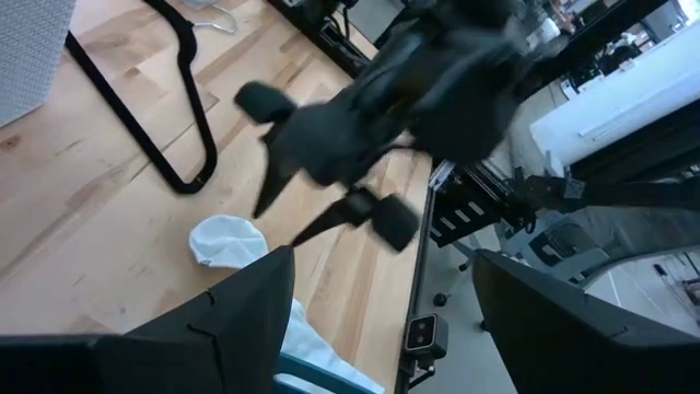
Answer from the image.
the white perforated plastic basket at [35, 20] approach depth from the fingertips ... 0.166 metres
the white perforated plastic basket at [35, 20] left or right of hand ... Left
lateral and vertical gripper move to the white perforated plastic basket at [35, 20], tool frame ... Left 0.224 metres, then up 0.089 metres
